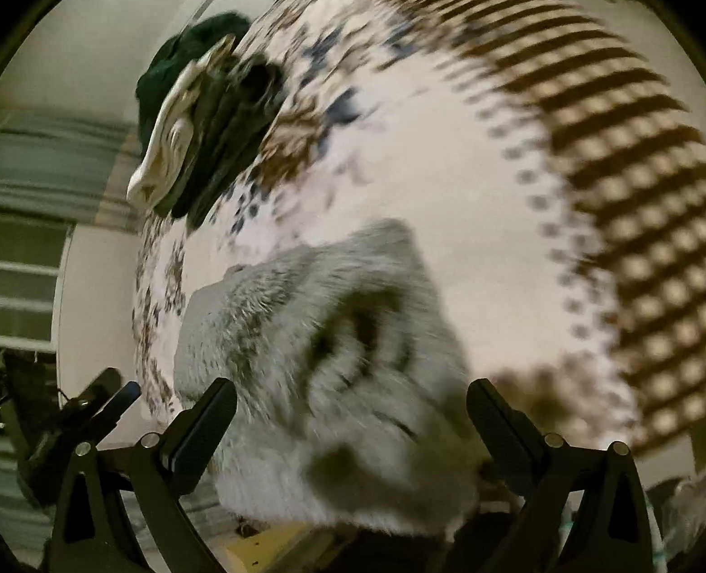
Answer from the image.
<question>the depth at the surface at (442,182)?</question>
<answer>About 23.2 cm.</answer>
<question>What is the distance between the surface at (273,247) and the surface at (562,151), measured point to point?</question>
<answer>About 35.2 cm.</answer>
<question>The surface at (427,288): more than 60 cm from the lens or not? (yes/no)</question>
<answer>No.</answer>
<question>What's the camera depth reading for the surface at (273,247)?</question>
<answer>About 36.3 cm.</answer>
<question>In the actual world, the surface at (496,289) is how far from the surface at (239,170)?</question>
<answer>About 48.0 cm.</answer>
